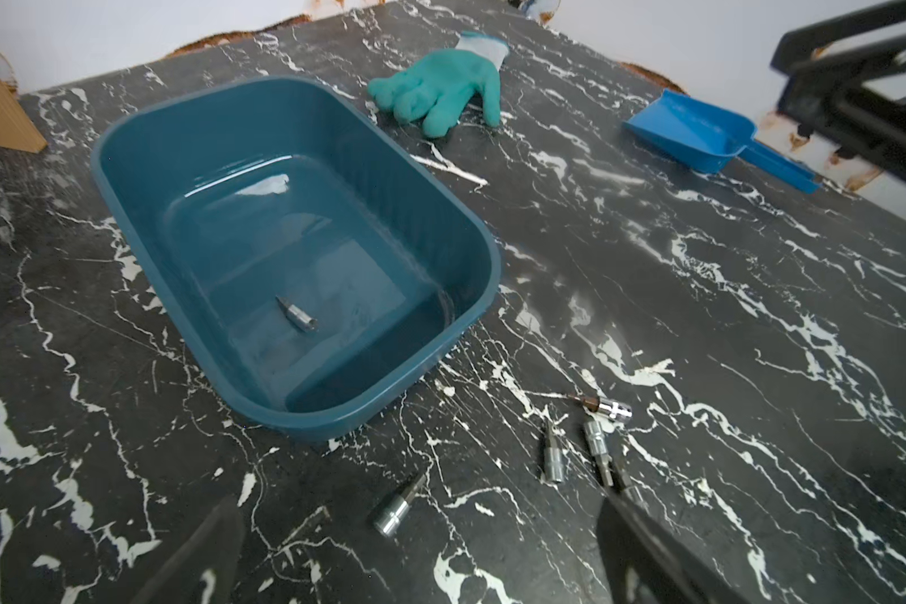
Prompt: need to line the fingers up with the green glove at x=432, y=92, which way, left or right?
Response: right

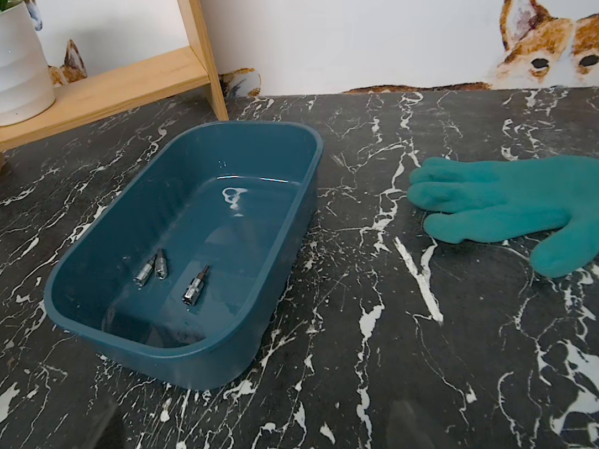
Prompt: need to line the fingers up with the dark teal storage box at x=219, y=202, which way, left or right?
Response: left

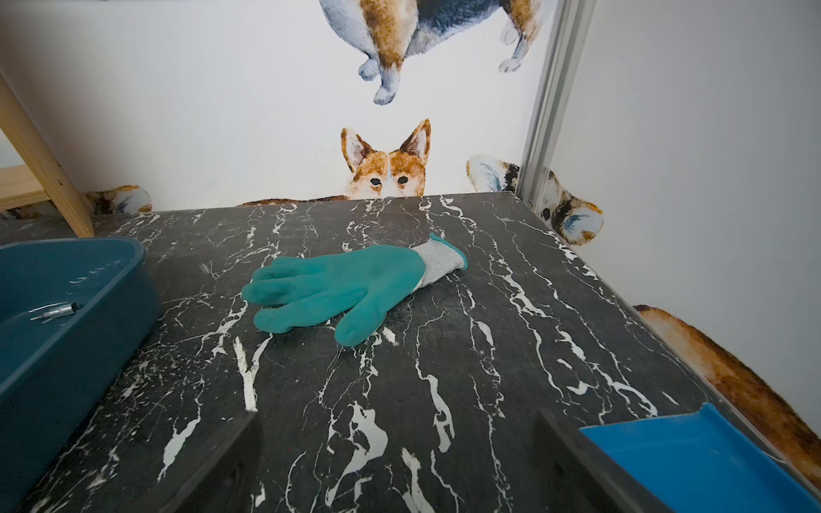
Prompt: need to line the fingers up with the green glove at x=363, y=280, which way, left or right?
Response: left

